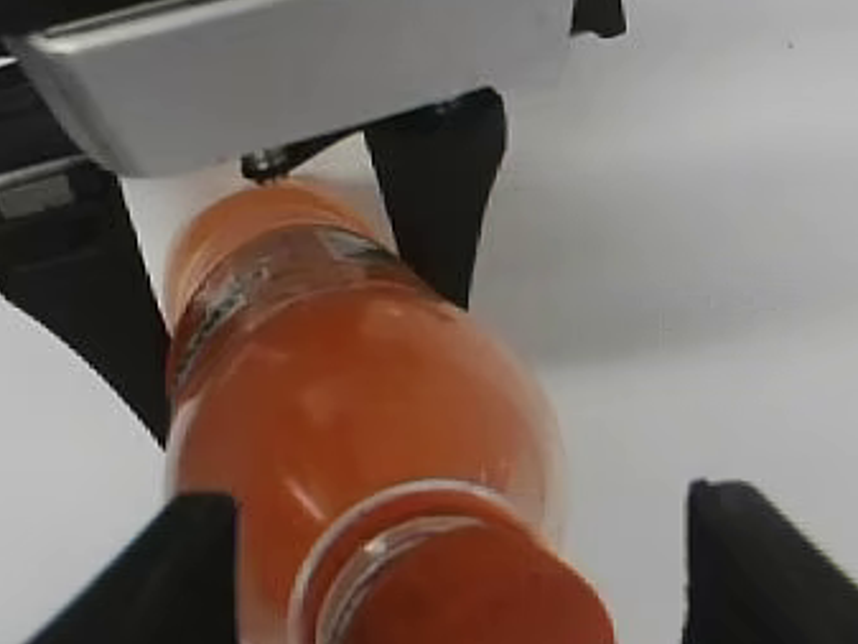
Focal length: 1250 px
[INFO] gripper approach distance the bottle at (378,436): 33 mm
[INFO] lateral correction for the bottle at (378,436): left
